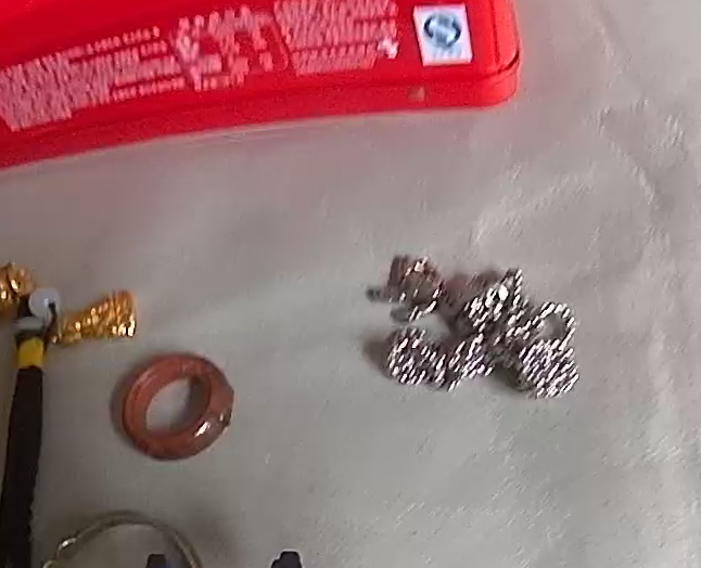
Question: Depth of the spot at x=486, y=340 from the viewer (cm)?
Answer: 15.9 cm

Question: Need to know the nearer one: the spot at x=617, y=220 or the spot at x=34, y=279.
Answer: the spot at x=617, y=220

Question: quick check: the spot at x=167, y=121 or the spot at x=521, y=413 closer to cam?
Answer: the spot at x=521, y=413

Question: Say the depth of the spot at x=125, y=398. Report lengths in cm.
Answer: 16.3 cm

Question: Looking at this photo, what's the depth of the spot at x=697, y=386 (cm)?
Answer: 14.4 cm

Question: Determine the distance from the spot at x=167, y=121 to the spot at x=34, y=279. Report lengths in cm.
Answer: 7.3 cm

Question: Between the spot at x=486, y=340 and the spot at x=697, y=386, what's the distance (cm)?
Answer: 5.4 cm

